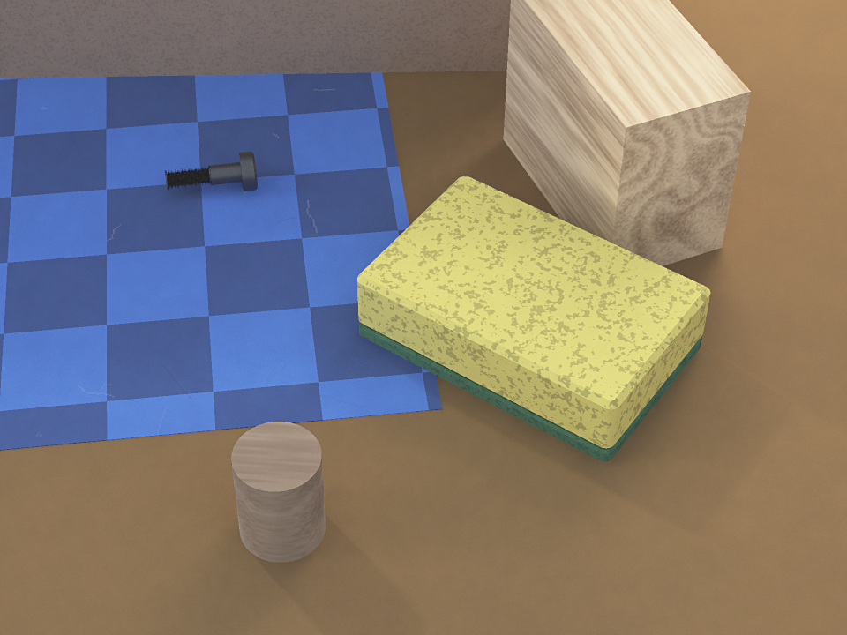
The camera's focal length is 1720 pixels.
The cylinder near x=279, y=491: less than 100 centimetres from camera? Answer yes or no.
yes
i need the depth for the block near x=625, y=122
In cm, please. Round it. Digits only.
58
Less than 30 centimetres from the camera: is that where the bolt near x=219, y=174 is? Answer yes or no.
no
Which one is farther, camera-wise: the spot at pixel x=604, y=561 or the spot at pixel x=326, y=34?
spot at pixel x=326, y=34
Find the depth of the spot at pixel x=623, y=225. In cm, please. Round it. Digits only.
62
